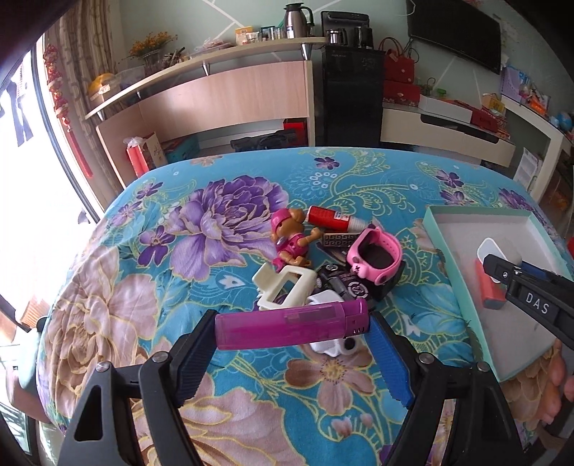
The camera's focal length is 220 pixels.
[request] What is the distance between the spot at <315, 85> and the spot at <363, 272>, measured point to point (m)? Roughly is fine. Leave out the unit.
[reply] 1.47
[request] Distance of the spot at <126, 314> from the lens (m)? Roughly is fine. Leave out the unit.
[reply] 0.20
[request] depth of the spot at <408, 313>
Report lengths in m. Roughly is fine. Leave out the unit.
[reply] 0.19
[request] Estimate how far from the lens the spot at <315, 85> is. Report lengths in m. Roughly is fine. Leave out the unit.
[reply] 1.13
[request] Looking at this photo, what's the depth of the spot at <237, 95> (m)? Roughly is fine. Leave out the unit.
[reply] 1.11
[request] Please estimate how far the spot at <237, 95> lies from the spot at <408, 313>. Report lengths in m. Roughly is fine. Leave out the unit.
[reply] 1.47
